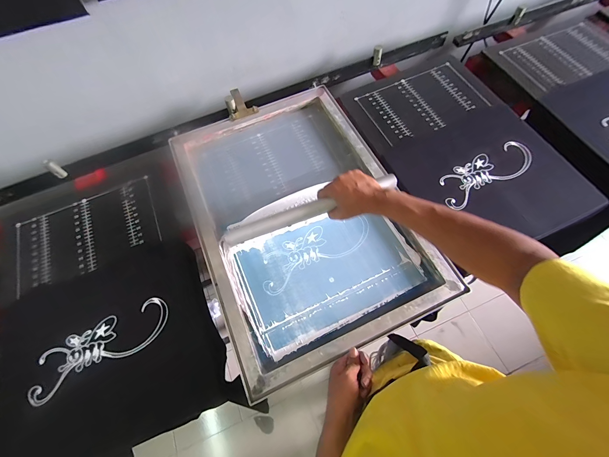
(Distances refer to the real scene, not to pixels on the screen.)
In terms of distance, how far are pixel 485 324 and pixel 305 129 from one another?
1.21 metres

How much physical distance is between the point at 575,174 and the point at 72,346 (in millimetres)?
1178

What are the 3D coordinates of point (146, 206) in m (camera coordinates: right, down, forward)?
(-0.393, -0.055, 0.652)

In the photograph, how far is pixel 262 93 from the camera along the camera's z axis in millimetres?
864

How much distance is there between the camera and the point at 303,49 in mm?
775

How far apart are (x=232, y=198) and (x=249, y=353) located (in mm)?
348

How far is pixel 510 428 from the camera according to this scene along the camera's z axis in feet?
0.73

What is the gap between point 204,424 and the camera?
3.762 ft

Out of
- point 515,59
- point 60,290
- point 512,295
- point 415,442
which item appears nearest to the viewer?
point 415,442

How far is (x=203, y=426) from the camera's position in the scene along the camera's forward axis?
114.3cm

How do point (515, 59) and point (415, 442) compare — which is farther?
point (515, 59)

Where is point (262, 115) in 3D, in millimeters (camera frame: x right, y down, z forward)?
(-117, -315, 733)

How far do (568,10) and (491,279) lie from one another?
1067mm

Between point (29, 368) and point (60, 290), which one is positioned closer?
point (29, 368)

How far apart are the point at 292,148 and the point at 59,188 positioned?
2.108 feet

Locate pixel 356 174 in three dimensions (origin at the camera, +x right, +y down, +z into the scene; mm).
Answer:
(98, -100, 489)

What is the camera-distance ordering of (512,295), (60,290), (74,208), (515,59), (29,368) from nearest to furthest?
(512,295) → (29,368) → (60,290) → (74,208) → (515,59)

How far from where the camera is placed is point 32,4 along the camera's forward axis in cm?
48.9

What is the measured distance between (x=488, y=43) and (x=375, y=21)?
0.39 m

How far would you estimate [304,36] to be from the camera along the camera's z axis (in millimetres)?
750

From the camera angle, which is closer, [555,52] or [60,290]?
[60,290]

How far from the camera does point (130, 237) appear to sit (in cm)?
62.2

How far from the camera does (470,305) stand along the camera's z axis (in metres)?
1.24
